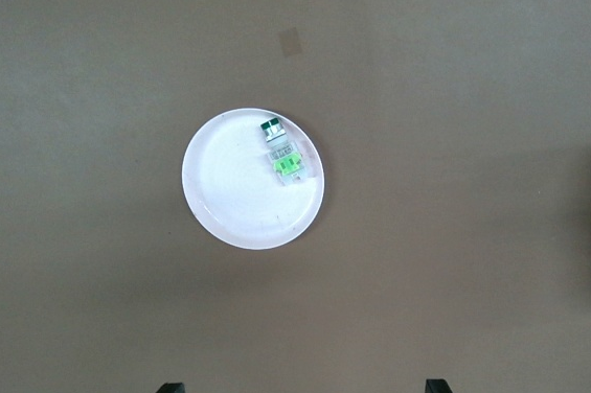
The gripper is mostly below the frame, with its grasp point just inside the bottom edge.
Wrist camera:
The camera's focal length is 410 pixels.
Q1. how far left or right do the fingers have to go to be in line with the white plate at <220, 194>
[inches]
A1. Left: 5.7 inches.

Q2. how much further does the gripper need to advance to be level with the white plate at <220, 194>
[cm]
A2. 39.2 centimeters.

